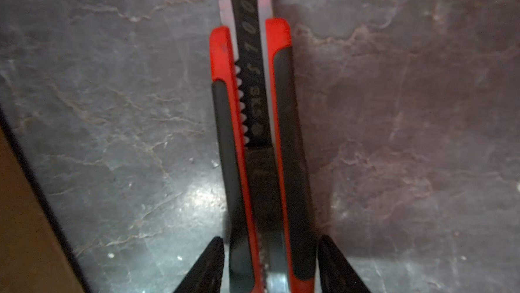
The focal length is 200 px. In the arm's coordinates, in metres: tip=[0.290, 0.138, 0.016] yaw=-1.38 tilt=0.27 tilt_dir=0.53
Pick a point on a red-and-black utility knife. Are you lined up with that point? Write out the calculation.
Red-and-black utility knife: pixel (252, 103)
Where the gripper would land: (266, 249)
Error right in the picture ≈ -0.005 m
Error up in the picture ≈ 0.065 m
Picture right, in the arm's axes = (cos(yaw), sin(yaw)) = (cos(-1.38), sin(-1.38)) = (0.190, -0.982)
Picture up, in the arm's axes = (-sin(yaw), cos(yaw)) = (0.982, 0.190)
Move = error right × picture right + error up × picture up = -0.005 × (0.190, -0.982) + 0.065 × (0.982, 0.190) = (0.063, 0.017) m
New position = tip + move = (0.290, 0.138) + (0.063, 0.017) = (0.353, 0.155) m
Length of the move = √(0.063² + 0.017²) = 0.065 m
Lined up (within 0.02 m)? 0.065 ≥ 0.02, so no
